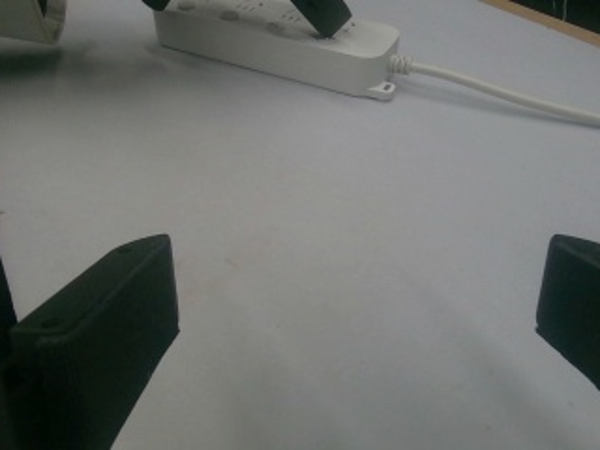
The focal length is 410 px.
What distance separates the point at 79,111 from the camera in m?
0.278

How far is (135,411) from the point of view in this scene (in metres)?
0.145

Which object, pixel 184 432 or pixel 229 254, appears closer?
pixel 184 432

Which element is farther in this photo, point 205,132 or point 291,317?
point 205,132

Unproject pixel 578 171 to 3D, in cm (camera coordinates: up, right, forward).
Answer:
(3.4, 17.6, 25.2)

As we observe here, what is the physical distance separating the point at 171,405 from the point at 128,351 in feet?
0.288

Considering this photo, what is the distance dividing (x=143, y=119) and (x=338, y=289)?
0.182 metres

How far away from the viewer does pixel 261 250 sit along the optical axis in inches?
7.82

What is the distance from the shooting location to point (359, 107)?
295 mm

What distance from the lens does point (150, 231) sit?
0.673ft

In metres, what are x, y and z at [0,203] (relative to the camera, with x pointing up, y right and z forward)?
(0.011, -0.155, 0.214)

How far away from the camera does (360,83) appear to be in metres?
0.297

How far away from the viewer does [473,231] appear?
213 millimetres

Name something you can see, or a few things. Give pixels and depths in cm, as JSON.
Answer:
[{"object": "strip", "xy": [289, 42], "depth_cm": 29.9}]

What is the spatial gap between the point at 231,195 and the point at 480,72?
0.252 m

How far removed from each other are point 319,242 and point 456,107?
0.175 metres

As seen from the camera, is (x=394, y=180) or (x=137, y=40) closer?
(x=394, y=180)

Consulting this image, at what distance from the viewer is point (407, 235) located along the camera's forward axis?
20.9 cm
